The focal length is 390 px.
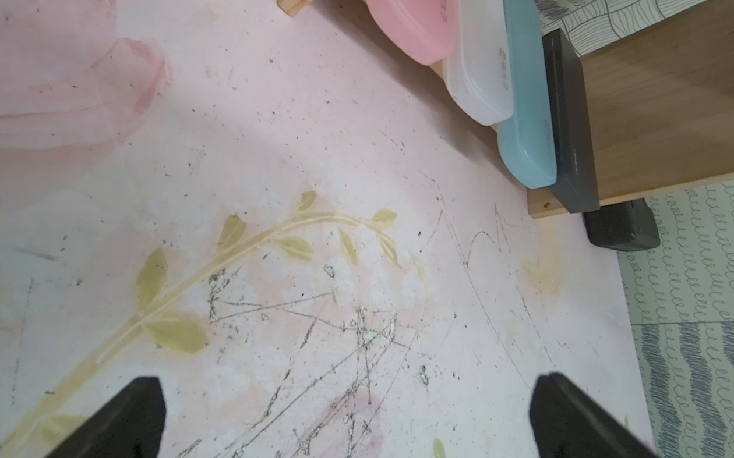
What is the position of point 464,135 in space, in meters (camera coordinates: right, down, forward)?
(0.105, -0.098, 0.424)

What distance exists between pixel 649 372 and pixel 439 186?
64.1 centimetres

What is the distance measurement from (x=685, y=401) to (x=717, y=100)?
52.7 cm

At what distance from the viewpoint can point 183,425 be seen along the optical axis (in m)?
0.184

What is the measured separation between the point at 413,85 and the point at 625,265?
0.677 metres

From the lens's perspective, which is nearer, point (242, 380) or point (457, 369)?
point (242, 380)

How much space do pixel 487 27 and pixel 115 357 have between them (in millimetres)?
320

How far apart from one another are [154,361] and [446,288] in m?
0.231

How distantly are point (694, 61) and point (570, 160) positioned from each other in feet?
0.672

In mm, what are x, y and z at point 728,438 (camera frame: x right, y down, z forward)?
(549, 293, 672)

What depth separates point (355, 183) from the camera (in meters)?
0.289

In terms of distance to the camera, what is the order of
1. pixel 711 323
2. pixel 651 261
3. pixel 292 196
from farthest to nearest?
pixel 651 261
pixel 711 323
pixel 292 196

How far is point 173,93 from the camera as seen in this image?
199 mm

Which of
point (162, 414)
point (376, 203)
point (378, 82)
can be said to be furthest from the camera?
point (378, 82)

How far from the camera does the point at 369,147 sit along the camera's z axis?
0.306 metres

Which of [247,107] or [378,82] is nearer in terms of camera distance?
[247,107]

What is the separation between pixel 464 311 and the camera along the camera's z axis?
0.357 meters

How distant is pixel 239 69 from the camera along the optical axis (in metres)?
0.230

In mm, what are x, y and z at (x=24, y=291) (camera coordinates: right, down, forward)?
(-131, 22, 148)

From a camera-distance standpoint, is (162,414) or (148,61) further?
(148,61)

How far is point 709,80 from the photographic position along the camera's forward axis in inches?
16.10

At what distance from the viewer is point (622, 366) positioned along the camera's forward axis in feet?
2.100

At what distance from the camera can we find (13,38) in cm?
15.2
